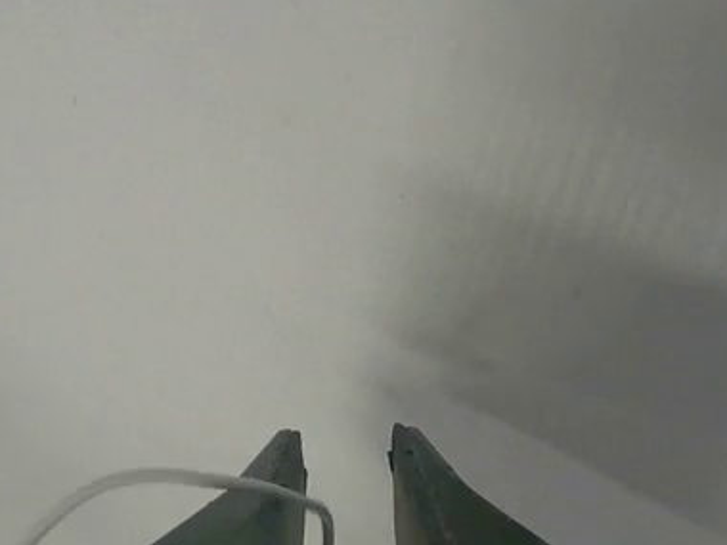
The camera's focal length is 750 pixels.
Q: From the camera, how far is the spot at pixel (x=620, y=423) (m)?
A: 0.138
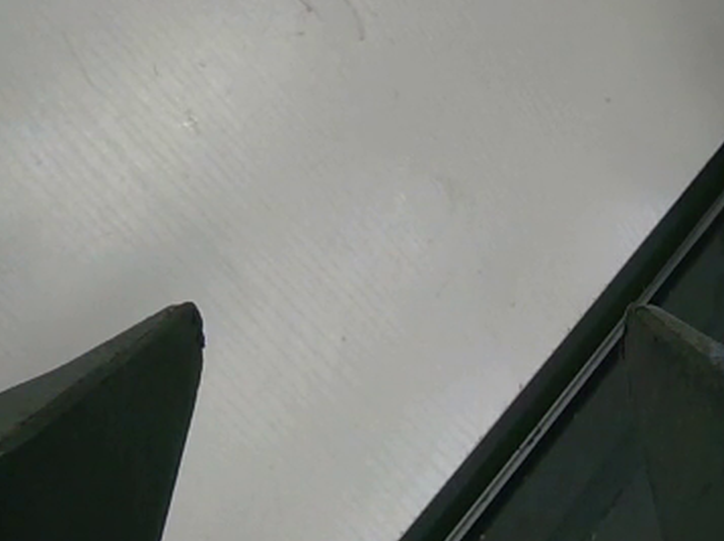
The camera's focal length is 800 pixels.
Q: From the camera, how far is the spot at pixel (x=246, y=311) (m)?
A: 0.366
